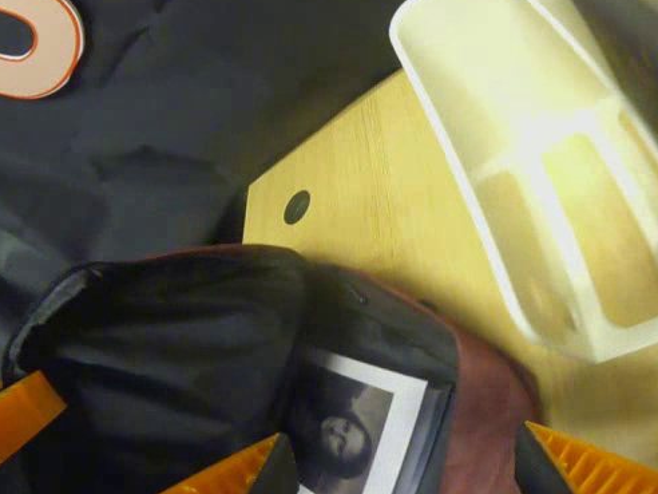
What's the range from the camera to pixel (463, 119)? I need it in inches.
9.8 inches, roughly.

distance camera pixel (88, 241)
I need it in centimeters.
I'd estimate 66.4 centimeters.

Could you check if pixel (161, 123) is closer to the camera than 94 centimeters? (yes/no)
Yes.

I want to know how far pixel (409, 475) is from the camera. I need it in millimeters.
Somewhere near 257 millimeters.

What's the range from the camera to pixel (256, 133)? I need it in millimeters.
It's 613 millimeters away.

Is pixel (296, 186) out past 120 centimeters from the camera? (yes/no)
No.

